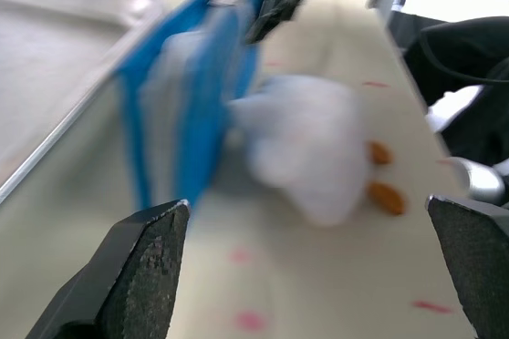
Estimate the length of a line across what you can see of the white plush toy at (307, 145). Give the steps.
Actual span ≈ 8.3 cm
Opposite edges: (286, 76), (333, 225)
Apparent span = √((333 − 286)² + (225 − 76)²) = 156 px
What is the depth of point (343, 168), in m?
0.175
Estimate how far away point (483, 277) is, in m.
0.077
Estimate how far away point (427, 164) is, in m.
0.235
